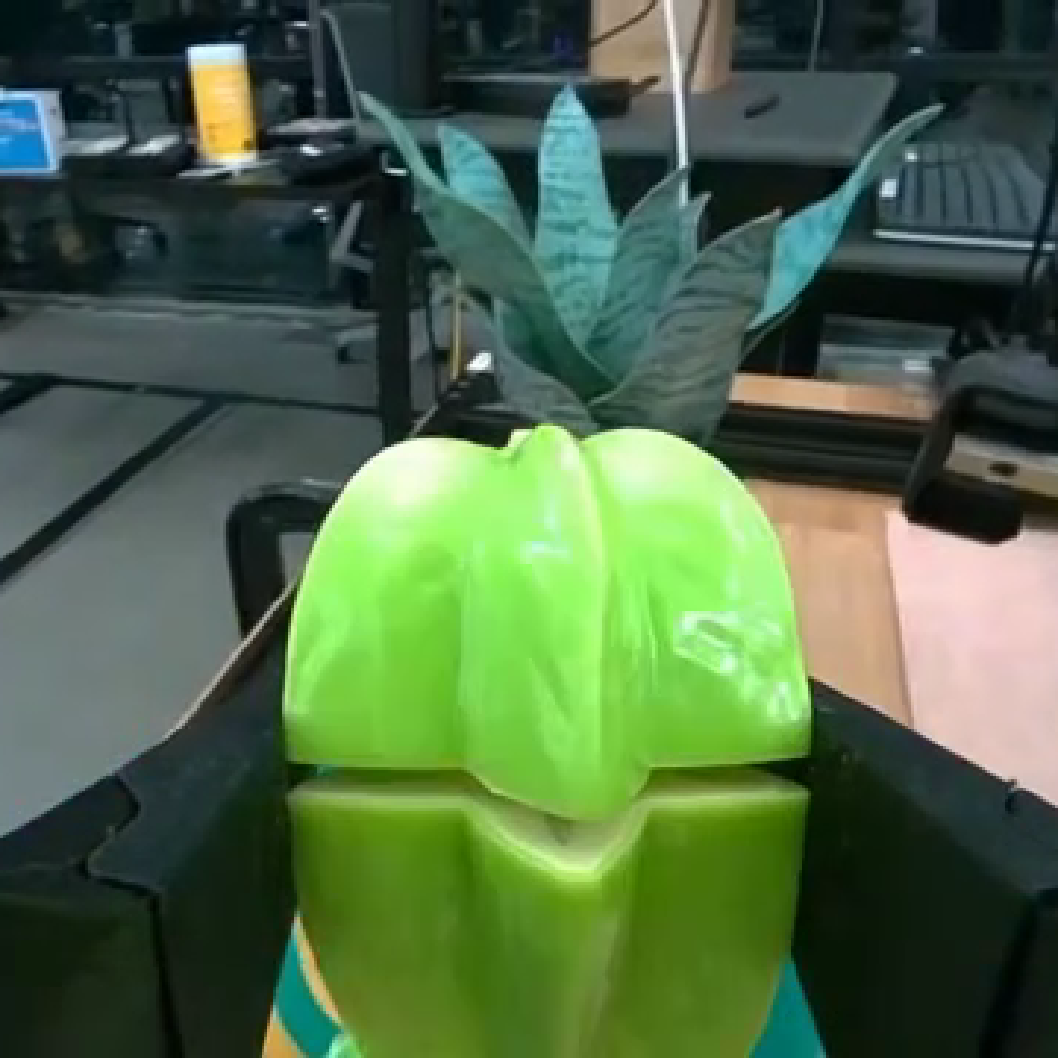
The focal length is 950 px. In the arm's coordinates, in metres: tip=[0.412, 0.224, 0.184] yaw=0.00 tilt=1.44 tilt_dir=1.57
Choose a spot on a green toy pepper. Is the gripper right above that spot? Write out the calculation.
Green toy pepper: pixel (542, 692)
Spot straight below the gripper: (534, 704)
Offset right in the picture ≈ -0.001 m
Offset up in the picture ≈ -0.023 m
Picture right, in the arm's axes = (cos(yaw), sin(yaw)) = (cos(0.00), sin(0.00)) = (1.000, 0.000)
Picture up, in the arm's axes = (-sin(yaw), cos(yaw)) = (0.000, 1.000)
Move = offset right · picture right + offset up · picture up = -0.001 · (1.000, 0.000) + (-0.023) · (0.000, 1.000) = (-0.001, -0.023) m
New position = tip + move = (0.412, 0.224) + (-0.001, -0.023) = (0.411, 0.201) m
Length of the move = √((-0.001)² + (-0.023)²) = 0.023 m
Lined up (within 0.02 m)? 0.023 ≥ 0.02, so no
